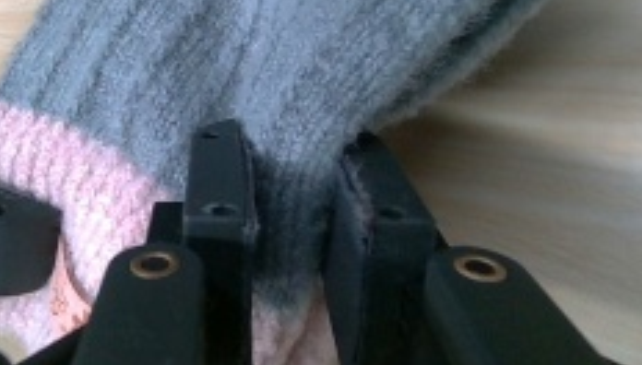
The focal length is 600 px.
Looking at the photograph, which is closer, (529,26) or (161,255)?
(161,255)

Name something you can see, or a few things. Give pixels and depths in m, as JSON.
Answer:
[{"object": "knit", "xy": [291, 208], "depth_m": 0.093}]

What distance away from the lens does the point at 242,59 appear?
103 mm

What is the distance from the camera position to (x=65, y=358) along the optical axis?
0.205ft

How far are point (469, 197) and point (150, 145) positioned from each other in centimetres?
7.3

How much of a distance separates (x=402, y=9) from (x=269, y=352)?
0.182 ft

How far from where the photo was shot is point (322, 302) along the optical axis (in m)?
0.102

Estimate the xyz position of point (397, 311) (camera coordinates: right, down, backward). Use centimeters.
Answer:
(0.9, 1.6, -7.8)

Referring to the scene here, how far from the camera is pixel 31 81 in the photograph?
4.45 inches

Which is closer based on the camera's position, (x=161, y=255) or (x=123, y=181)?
(x=161, y=255)

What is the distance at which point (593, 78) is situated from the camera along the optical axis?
135mm

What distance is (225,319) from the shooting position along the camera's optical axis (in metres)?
0.075

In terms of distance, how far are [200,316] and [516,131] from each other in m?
0.099

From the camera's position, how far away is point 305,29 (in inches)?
3.70

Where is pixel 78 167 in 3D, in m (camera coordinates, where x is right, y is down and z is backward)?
(-0.046, -0.003, -0.110)

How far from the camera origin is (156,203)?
9.3 cm

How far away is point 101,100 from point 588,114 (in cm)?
9.9

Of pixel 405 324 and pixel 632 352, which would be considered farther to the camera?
pixel 632 352
